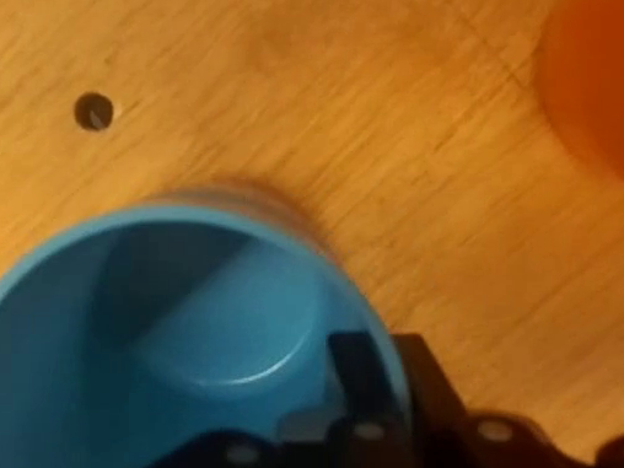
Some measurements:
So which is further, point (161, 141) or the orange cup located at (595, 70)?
Point (161, 141) is more distant.
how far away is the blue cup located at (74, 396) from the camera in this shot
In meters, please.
0.187 metres or so.
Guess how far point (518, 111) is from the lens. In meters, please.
Maybe 0.232 metres.
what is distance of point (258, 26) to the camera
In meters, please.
0.224 metres from the camera.
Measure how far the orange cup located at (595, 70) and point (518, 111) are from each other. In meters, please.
Just about 0.060 metres.
